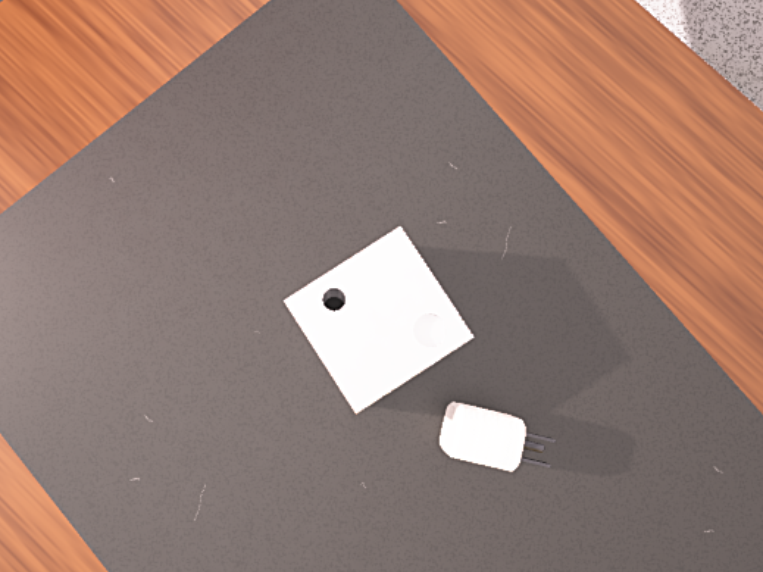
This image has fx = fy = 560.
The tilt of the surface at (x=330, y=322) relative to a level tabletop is 0 deg.
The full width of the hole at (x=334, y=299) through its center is 1.1 cm.
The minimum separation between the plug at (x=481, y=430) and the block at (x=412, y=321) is 2.8 cm.
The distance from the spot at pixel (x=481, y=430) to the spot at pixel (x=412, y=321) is 6.4 cm.
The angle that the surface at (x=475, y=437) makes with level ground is 0 deg.
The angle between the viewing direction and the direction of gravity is 8 deg.
